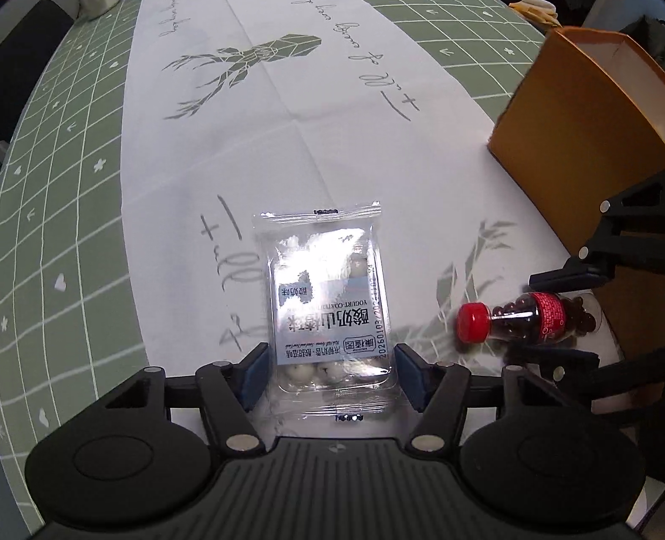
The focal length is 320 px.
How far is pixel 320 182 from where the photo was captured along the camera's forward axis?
19.2 centimetres

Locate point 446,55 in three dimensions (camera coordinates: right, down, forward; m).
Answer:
(0.110, -0.211, 0.242)

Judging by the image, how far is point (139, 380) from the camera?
3.19 inches

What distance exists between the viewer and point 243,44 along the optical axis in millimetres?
245

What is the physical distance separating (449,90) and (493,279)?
167 millimetres

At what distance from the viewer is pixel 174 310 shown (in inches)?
6.60

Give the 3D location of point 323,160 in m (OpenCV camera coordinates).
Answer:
(-0.006, -0.071, 0.197)

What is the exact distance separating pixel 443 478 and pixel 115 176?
270 millimetres

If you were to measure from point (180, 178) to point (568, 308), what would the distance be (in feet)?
0.843

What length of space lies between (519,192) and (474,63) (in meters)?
0.158

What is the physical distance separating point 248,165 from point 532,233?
0.198m

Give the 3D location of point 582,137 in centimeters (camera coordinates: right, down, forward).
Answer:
(14.0, -7.6, 12.4)

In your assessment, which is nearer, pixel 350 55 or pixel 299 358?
pixel 299 358

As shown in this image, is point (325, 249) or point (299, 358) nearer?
point (299, 358)

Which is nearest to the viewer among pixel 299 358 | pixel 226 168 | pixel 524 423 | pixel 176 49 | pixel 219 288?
pixel 524 423

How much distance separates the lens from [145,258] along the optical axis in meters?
0.177

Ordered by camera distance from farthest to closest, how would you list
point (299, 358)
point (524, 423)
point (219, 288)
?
1. point (219, 288)
2. point (299, 358)
3. point (524, 423)

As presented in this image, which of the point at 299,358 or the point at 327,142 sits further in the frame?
the point at 327,142

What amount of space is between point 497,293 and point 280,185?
14.9cm

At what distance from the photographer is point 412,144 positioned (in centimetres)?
20.3

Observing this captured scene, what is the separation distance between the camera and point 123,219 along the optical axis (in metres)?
0.186

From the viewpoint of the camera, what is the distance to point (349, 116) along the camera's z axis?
21.0 centimetres

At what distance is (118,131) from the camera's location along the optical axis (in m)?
0.214
